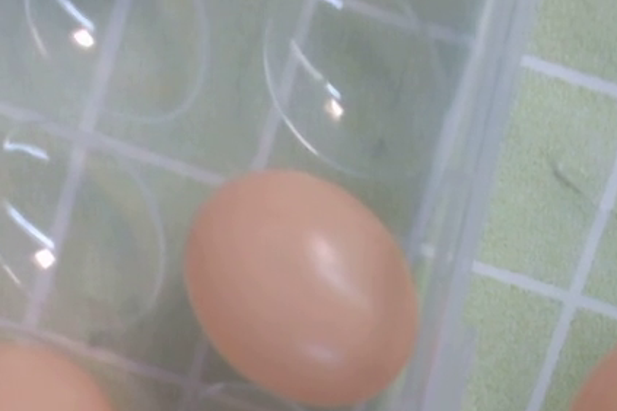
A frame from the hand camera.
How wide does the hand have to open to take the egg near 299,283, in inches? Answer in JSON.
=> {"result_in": 2.0}
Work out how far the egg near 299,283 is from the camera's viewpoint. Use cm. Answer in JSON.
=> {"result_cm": 16.4}
